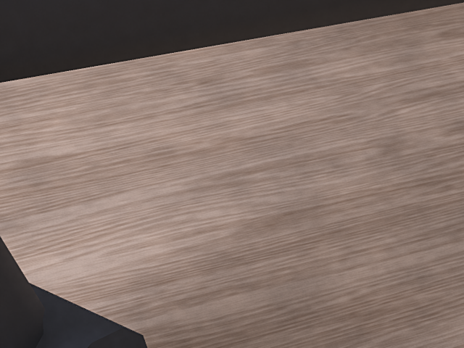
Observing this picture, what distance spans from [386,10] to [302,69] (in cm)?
45.4

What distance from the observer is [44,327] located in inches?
15.46

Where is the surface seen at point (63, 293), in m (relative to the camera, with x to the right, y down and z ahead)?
(-0.104, 0.074, 0.610)

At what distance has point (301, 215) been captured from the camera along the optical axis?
67.0 cm

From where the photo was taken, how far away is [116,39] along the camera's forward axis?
0.959ft

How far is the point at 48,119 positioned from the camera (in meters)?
0.762

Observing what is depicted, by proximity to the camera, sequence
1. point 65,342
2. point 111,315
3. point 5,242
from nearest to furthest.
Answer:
1. point 65,342
2. point 111,315
3. point 5,242

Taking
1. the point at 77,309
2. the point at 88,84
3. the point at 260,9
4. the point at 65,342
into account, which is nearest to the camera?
the point at 260,9

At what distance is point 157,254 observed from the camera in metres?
0.639

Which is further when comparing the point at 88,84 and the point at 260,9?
the point at 88,84

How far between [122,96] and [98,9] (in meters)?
0.510

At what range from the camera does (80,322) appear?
1.317 ft

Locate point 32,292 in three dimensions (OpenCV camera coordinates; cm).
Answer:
(-7.9, 4.7, 39.2)

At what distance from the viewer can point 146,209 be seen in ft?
2.216

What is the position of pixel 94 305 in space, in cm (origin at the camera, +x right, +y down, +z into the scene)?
(-8.4, 8.0, 60.2)

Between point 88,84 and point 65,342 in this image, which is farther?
point 88,84

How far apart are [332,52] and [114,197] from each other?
0.260 metres

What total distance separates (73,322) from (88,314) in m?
0.011

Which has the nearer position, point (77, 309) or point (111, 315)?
point (77, 309)

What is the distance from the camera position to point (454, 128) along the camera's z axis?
0.753 metres

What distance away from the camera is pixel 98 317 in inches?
16.09

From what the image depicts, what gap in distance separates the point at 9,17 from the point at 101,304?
1.183 ft
